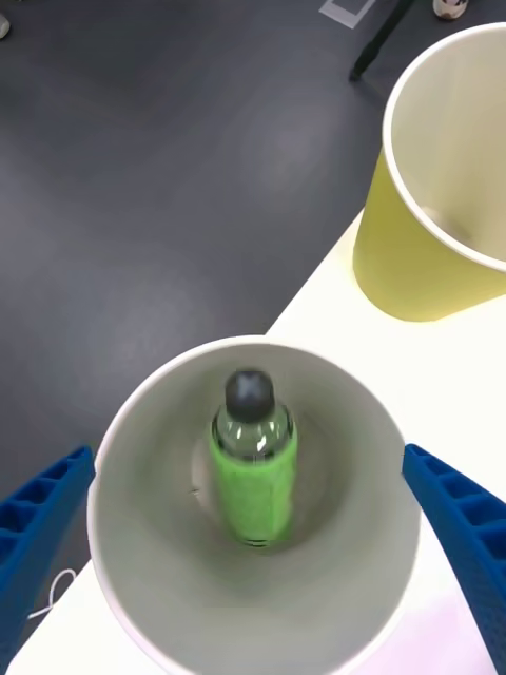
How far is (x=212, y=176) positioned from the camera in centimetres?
141.9

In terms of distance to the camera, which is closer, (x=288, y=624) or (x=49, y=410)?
(x=288, y=624)

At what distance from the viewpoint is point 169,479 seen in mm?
388

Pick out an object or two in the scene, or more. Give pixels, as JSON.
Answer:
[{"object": "bottle", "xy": [254, 485]}]

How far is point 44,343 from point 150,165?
0.700 meters

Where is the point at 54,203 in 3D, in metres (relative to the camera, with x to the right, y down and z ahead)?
(-0.672, -0.466, 1.403)

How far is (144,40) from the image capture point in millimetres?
1548

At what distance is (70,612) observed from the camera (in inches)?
17.40

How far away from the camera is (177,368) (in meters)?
0.270

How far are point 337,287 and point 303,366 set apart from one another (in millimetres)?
252

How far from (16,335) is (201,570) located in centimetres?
120.4

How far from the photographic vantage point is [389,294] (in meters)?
0.455

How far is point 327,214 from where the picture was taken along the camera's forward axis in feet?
4.540

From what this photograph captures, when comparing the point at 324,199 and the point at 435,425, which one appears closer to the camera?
the point at 435,425

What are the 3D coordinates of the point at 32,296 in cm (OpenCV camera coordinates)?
(-70.7, -13.8, 132.8)

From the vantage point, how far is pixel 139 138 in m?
1.457

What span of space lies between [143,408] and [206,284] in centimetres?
108.1

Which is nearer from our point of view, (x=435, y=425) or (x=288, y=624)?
(x=288, y=624)
